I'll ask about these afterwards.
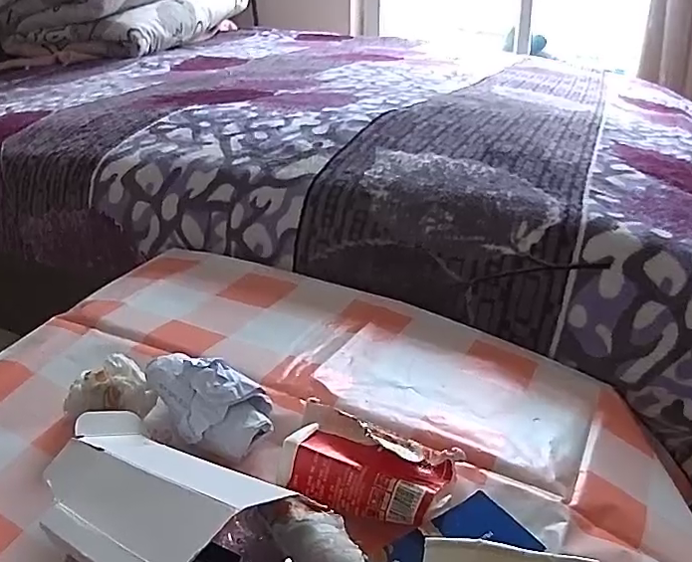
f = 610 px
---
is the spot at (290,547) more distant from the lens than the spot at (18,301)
No.

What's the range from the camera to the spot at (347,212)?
58.6 centimetres.

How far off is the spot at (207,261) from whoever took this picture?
61.4 centimetres.

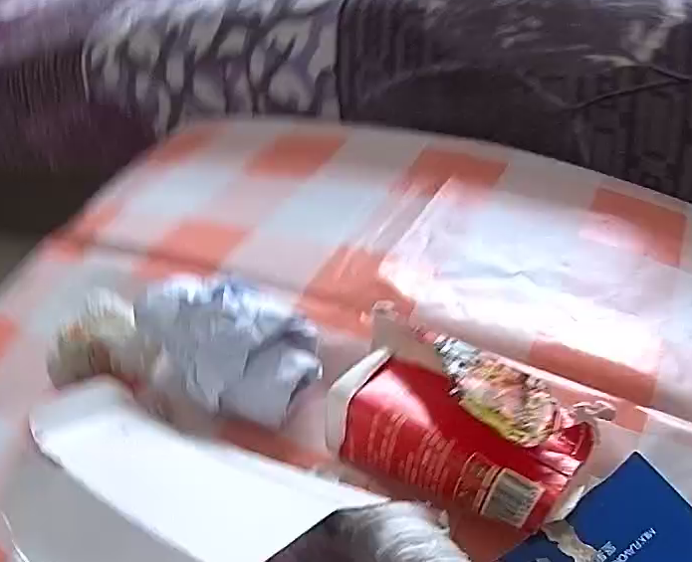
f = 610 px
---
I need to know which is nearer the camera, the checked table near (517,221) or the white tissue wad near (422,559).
The white tissue wad.

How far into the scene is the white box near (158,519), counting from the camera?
16.4 centimetres.

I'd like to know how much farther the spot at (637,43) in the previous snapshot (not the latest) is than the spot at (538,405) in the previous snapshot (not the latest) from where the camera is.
170.8 centimetres.

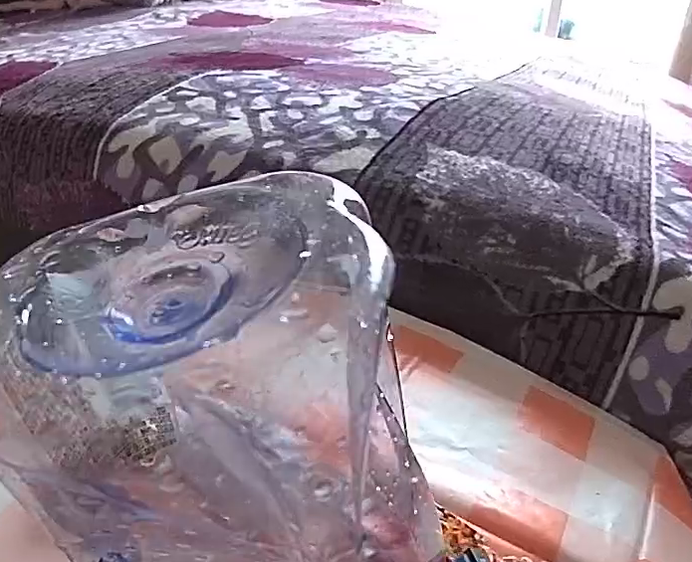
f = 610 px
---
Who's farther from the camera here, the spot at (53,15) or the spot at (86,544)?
The spot at (53,15).

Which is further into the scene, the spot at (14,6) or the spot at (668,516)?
The spot at (14,6).

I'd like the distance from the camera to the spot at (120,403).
8.4 centimetres.

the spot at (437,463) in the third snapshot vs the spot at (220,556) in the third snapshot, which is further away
The spot at (437,463) in the third snapshot.

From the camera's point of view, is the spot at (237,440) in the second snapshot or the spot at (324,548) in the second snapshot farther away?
The spot at (237,440) in the second snapshot.

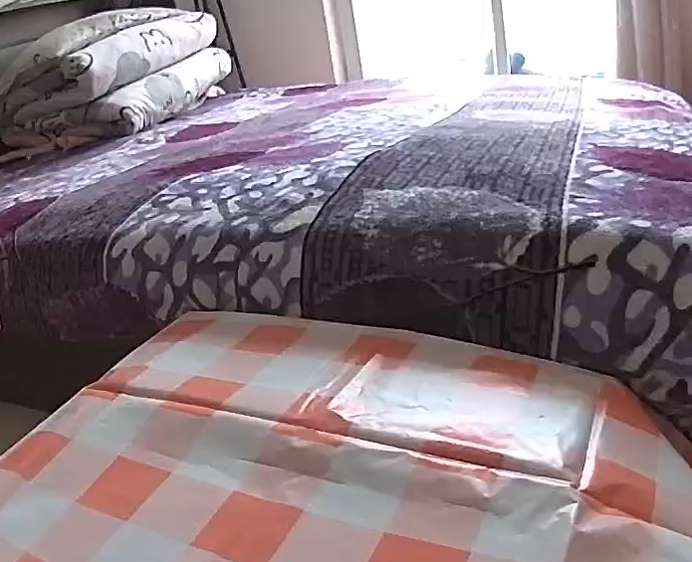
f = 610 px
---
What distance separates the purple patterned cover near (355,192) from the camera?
70.0 centimetres.

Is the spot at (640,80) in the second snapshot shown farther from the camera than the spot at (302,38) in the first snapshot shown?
No.

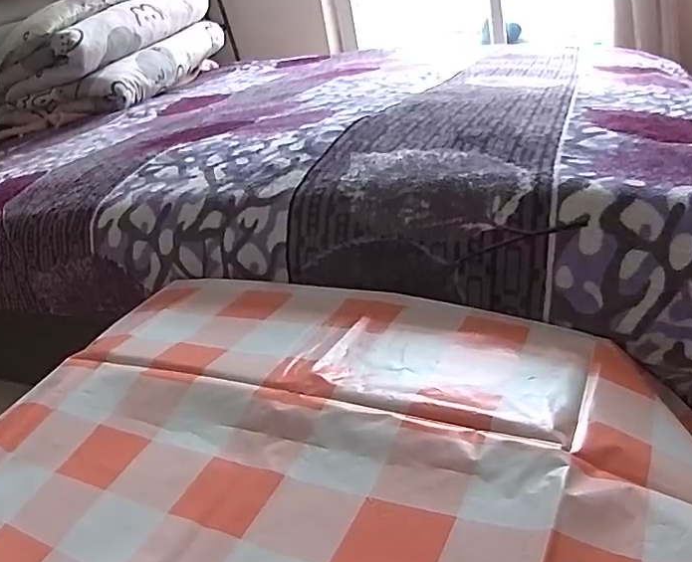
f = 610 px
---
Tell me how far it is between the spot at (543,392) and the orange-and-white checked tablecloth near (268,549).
21.8 centimetres.

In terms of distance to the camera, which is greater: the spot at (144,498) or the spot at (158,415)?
The spot at (158,415).

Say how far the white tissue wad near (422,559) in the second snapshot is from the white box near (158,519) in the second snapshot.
8.1 centimetres.

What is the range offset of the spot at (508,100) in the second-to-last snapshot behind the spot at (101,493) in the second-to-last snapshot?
89.9 centimetres.

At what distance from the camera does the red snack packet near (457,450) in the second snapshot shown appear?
19.8 centimetres.

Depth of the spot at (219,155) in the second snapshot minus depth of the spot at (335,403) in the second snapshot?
22.3 centimetres.

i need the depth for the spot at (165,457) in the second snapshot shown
20.5 centimetres.

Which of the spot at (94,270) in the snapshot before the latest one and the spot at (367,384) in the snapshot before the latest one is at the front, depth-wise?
The spot at (367,384) in the snapshot before the latest one.

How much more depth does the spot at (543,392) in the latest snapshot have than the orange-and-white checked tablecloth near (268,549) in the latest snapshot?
9.1 centimetres.

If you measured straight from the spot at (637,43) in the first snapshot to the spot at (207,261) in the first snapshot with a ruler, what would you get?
223.1 centimetres.

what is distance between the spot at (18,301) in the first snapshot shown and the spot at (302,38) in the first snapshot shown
133.2 centimetres.

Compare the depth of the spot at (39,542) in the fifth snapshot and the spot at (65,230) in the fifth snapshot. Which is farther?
The spot at (65,230) in the fifth snapshot.

